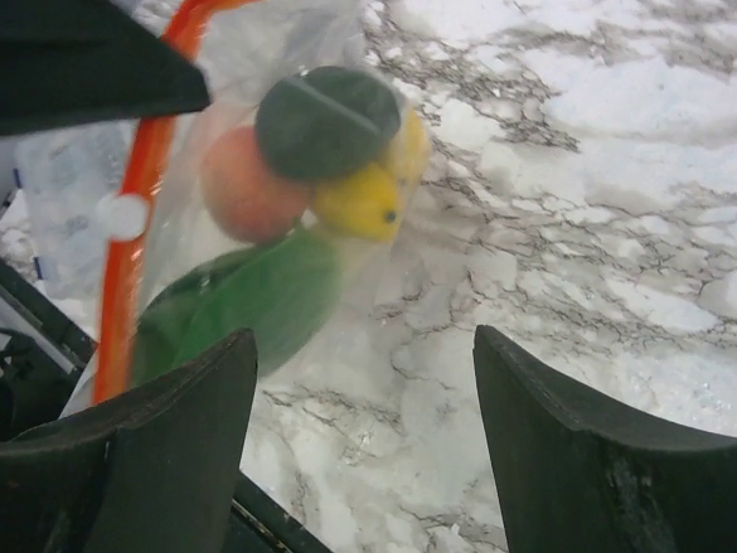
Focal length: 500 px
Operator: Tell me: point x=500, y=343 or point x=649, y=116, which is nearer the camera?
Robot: Point x=500, y=343
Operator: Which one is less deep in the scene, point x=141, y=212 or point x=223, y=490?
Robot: Point x=223, y=490
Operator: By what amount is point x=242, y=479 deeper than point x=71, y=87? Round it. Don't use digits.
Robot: Twenty-eight centimetres
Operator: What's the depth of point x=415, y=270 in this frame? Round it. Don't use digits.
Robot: Forty-two centimetres
